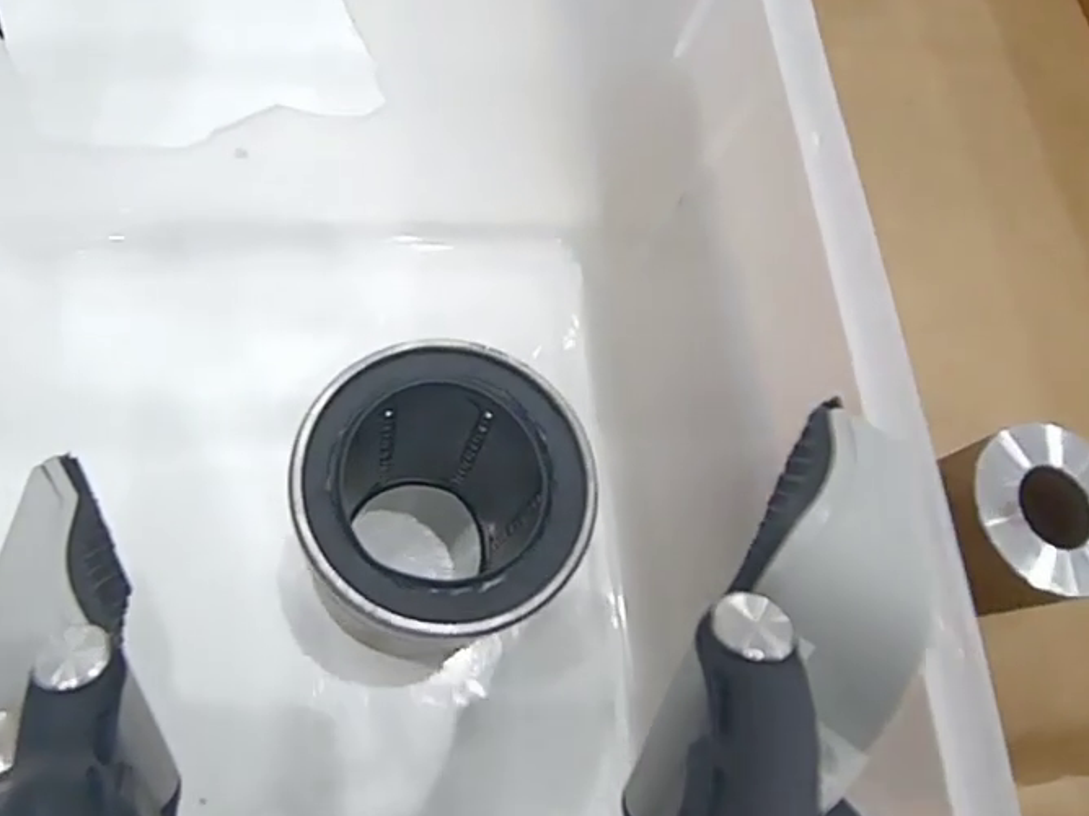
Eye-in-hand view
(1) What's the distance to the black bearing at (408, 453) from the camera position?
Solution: 15.2 cm.
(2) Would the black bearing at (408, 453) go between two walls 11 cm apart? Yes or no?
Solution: Yes.
